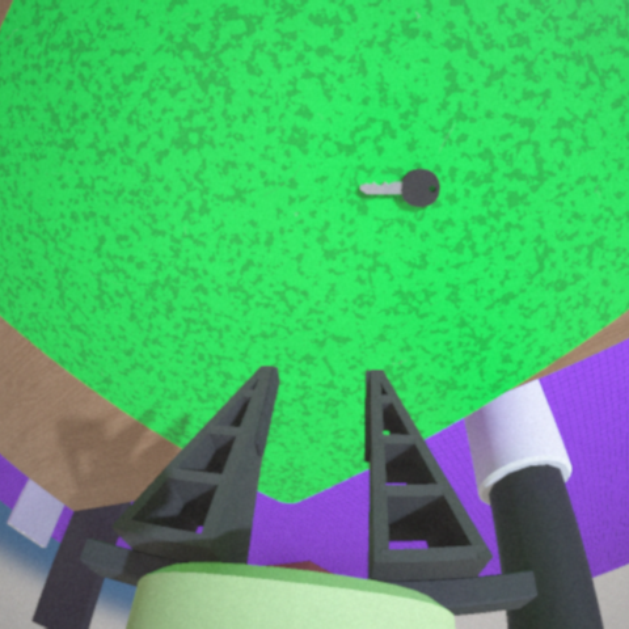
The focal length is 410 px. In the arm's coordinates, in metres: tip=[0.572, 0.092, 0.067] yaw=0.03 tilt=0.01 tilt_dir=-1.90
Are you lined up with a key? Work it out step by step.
Key: at (410, 188)
Where the gripper would land: (343, 215)
Offset right in the image ≈ 0.035 m
Offset up in the image ≈ 0.017 m
Image right, in the arm's axes = (cos(yaw), sin(yaw)) = (cos(0.03), sin(0.03)) = (1.000, 0.030)
Image up, in the arm's axes = (-sin(yaw), cos(yaw)) = (-0.030, 1.000)
Move = offset right × image right + offset up × image up = 0.035 × (1.000, 0.030) + 0.017 × (-0.030, 1.000) = (0.034, 0.018) m
Goal = tip + move = (0.572, 0.092) + (0.034, 0.018) = (0.606, 0.110) m
Length of the move = √(0.034² + 0.018²) = 0.038 m
Lined up (within 0.02 m)? 0.038 ≥ 0.02, so no
